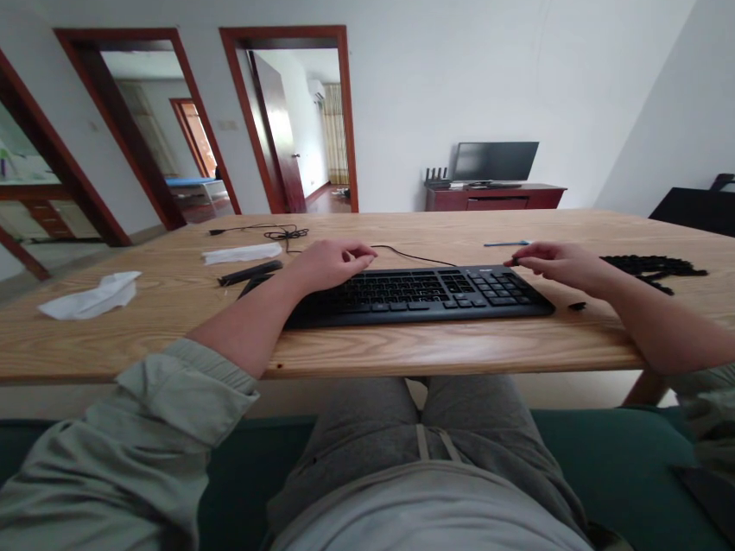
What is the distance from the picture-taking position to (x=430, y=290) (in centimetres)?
38.7

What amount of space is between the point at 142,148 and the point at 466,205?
10.283 ft

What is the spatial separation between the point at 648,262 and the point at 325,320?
58.8 centimetres

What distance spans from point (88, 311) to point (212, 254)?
222 mm

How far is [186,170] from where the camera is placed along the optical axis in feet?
20.778

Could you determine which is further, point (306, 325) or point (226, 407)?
point (306, 325)

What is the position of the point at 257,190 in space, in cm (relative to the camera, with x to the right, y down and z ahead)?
(-107.3, -110.1, 261.2)

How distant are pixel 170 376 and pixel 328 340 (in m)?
0.147

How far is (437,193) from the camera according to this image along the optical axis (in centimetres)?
223.8

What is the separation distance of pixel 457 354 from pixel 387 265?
0.252 m

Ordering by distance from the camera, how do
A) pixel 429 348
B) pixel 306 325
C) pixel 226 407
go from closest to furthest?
pixel 226 407 → pixel 429 348 → pixel 306 325

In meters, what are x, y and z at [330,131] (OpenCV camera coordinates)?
(-0.710, -3.654, 4.992)

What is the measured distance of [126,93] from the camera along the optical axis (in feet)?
14.970

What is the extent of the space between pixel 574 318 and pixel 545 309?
0.110 feet

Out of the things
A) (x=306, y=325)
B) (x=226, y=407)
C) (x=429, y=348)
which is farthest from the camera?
(x=306, y=325)

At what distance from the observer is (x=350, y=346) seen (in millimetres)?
305

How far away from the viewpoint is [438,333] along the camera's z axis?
0.319 meters

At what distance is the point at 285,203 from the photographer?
3.010 m

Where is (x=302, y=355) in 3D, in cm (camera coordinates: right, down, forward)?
(-7.0, 11.4, 29.6)

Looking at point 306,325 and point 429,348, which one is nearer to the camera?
point 429,348

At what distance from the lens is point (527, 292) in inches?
14.38

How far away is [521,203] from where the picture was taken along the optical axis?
2321 mm
